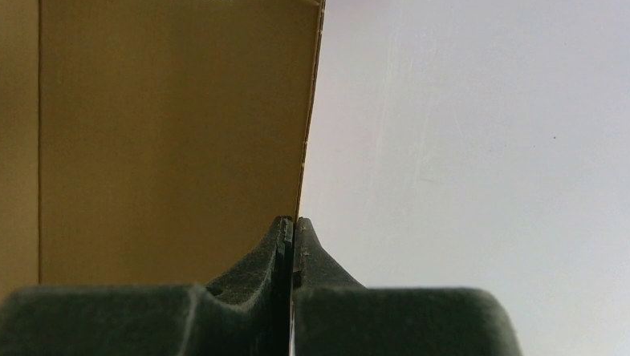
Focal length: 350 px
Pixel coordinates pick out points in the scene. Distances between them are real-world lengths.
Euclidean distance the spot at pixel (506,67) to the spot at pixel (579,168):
19 cm
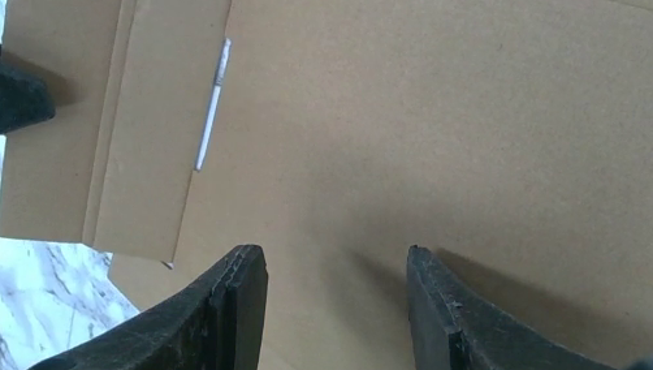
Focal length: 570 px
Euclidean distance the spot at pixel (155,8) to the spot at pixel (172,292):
11 cm
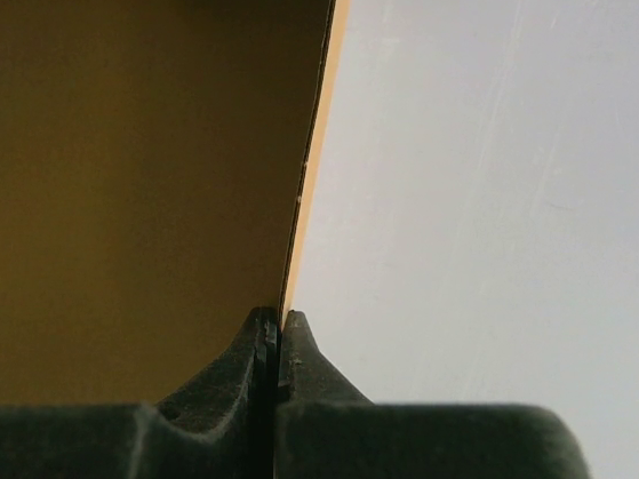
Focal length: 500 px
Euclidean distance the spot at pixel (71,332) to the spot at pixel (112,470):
17 cm
